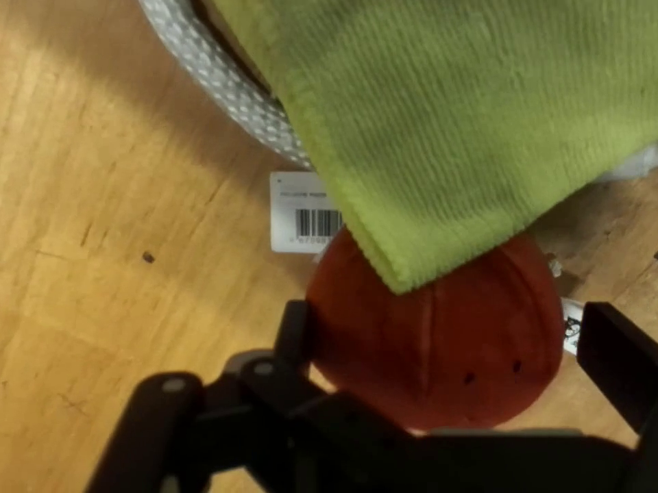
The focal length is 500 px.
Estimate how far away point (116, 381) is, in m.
0.23
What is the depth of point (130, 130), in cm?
17.3
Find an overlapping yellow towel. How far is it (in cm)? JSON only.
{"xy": [473, 117], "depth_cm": 11.8}
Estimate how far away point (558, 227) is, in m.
0.19
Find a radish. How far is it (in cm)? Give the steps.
Location: (453, 352)
Edge pixels: (314, 319), (562, 340)
Apparent span = √((562 - 314)² + (340 - 319)²) = 249 px
True span ≈ 7.0 cm
Depth = focal length · true span / apparent span = 500 · 7.0 / 249 = 14.1 cm
